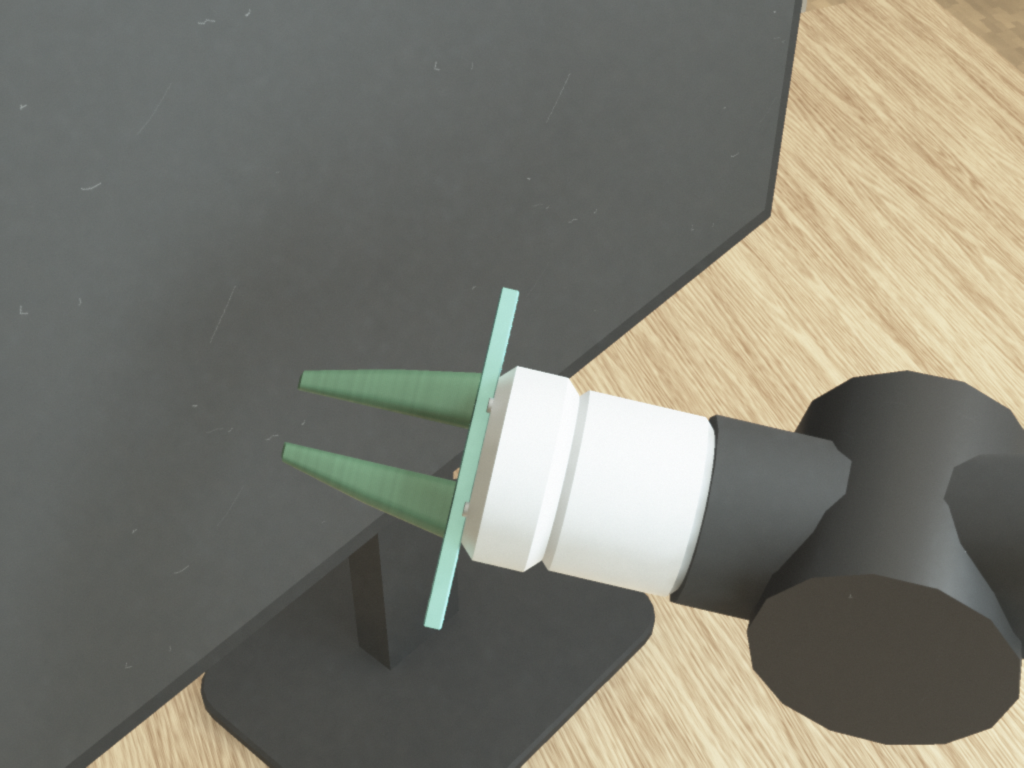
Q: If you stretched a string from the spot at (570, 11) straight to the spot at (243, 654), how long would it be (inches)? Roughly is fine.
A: 16 inches
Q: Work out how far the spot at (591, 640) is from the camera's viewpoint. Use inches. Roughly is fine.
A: 34 inches
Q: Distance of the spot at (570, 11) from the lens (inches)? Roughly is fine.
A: 26 inches
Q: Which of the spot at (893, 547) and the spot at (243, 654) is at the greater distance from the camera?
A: the spot at (243, 654)
